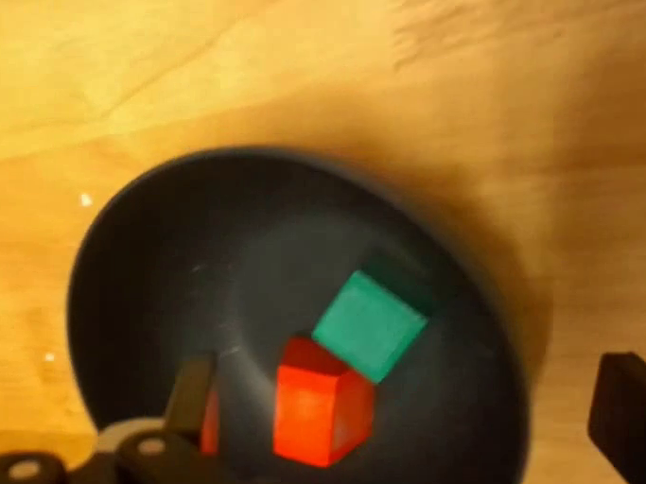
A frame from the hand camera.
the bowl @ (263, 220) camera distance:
274 mm
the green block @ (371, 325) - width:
33 mm
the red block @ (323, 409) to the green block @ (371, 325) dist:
38 mm
